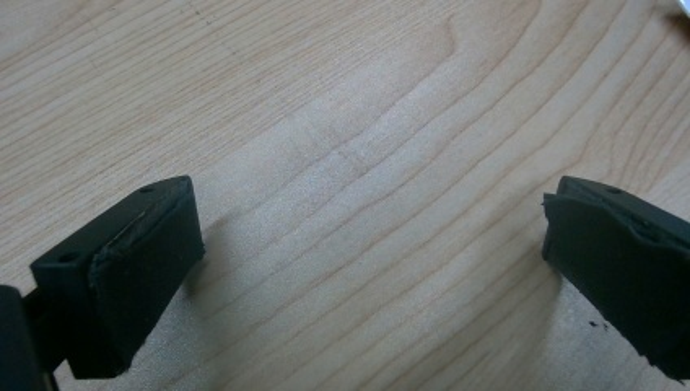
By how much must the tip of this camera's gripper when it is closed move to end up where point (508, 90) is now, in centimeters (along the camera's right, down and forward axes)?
(4.6, -3.8, 0.8)

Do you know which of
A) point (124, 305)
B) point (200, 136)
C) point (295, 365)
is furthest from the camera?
point (200, 136)

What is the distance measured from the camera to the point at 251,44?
0.124 meters

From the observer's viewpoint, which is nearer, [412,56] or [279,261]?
[279,261]

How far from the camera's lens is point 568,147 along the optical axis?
11.2 centimetres

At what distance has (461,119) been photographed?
0.115m

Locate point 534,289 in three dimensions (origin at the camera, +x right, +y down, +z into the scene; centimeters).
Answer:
(5.2, 2.6, 9.6)

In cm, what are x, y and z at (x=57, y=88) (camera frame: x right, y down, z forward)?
(-9.5, -3.5, 11.6)

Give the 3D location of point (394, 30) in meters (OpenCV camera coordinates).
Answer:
(0.018, -0.060, 0.128)

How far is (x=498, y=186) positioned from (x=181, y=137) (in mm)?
99

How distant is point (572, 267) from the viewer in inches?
3.12

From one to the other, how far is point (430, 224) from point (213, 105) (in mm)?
78

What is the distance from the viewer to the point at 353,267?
0.319ft

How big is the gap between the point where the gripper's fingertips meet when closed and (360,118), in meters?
0.028

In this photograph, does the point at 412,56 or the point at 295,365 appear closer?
the point at 295,365

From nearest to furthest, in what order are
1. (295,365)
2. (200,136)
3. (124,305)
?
1. (124,305)
2. (295,365)
3. (200,136)

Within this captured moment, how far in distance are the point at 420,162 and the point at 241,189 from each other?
5.5 centimetres

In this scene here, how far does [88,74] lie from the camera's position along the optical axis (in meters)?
0.118

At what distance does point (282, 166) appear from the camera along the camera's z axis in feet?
0.353

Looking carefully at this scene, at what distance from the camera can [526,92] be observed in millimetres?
119

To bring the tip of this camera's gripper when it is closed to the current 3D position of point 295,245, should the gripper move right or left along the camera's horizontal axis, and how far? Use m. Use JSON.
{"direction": "left", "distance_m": 0.024}

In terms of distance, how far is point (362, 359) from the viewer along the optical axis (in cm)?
8.9

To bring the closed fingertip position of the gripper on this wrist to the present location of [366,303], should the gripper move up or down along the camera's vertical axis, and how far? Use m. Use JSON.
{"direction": "down", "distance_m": 0.027}

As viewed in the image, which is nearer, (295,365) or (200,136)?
(295,365)

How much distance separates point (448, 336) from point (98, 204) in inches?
4.13

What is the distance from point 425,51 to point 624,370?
0.363 feet

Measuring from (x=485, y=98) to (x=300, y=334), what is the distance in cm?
9.4
